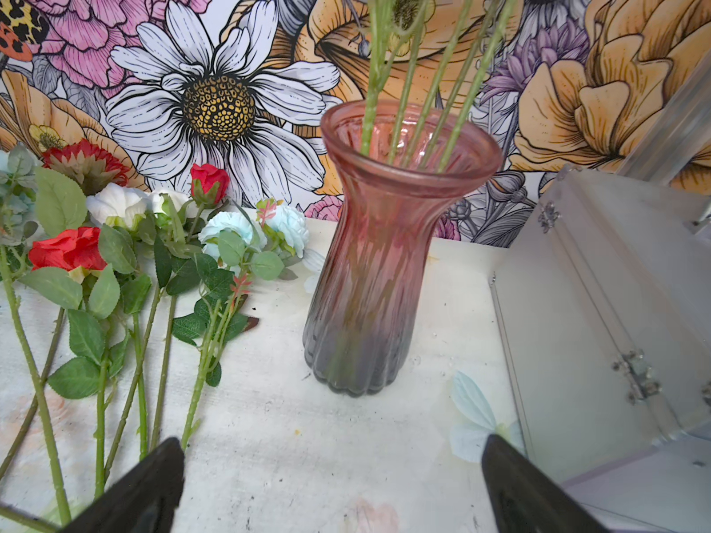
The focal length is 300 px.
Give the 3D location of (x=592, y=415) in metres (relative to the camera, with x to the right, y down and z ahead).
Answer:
(0.167, 0.100, 0.224)

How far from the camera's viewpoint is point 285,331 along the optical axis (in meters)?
0.327

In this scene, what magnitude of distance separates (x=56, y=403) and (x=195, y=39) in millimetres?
394

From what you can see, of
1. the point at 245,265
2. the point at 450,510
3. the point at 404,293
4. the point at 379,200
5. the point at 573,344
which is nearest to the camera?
the point at 379,200

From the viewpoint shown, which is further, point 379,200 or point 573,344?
point 573,344

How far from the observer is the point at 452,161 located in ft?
0.599

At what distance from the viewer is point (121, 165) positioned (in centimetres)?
42.3

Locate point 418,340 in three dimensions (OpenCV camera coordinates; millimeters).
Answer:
(71, 81, 349)

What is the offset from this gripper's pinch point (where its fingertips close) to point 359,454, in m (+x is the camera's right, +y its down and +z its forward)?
(0.010, 0.097, 0.160)

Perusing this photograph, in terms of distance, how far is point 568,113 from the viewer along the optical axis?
409 millimetres

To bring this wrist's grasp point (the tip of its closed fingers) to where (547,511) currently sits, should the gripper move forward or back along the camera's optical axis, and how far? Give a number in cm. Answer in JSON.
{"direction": "back", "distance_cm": 2.5}

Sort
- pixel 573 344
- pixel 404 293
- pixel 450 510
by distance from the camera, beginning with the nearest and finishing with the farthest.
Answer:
pixel 404 293, pixel 450 510, pixel 573 344

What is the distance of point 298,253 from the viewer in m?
0.389

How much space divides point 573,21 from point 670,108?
167mm

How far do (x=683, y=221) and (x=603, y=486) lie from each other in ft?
0.717

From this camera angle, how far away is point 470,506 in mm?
242

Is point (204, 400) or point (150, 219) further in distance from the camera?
point (150, 219)

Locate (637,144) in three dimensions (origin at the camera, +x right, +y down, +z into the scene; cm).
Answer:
(36.8, -15.0, 43.3)

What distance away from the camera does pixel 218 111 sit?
409mm

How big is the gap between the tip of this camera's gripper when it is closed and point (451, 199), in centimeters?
11.9

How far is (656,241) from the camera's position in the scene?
0.820ft

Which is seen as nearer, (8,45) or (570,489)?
(570,489)

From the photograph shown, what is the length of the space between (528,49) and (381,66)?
30.2cm

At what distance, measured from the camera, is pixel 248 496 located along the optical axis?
21.6 centimetres

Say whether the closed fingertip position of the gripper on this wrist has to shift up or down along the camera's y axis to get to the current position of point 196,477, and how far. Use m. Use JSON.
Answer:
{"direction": "down", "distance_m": 0.100}

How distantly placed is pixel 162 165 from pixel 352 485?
49.5cm
